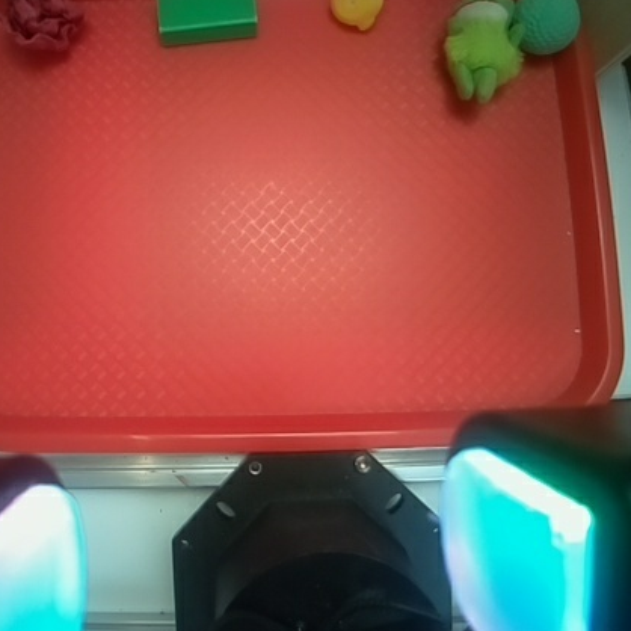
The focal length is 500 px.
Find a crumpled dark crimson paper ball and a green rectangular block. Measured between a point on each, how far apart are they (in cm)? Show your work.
Crumpled dark crimson paper ball: pixel (36, 9), depth ~ 28.6 cm
Green rectangular block: pixel (209, 12), depth ~ 29.9 cm
Difference across the image ~ 10.3 cm
Depth difference = 29.9 - 28.6 = 1.3 cm
Total distance = sqrt(difference across the image**2 + depth difference**2) = sqrt(10.3**2 + 1.3**2) = 10.4 cm
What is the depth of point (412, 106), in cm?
30.8
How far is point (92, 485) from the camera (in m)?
0.298
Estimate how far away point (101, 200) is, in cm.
30.2
